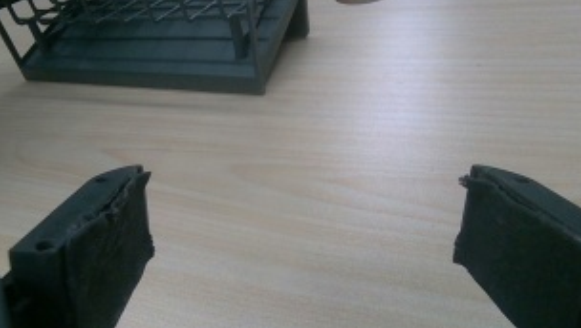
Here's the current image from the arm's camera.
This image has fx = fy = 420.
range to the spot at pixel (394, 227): 168 mm
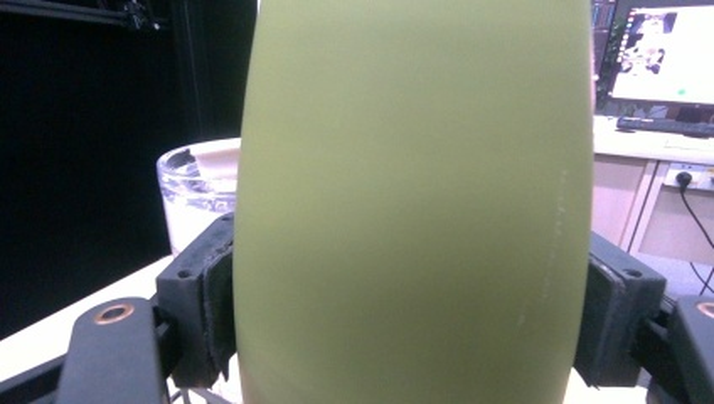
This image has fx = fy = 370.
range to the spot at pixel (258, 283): 63 mm
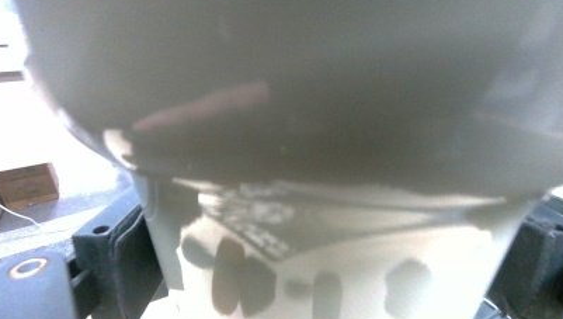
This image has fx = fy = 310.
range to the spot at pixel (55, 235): 1422 mm
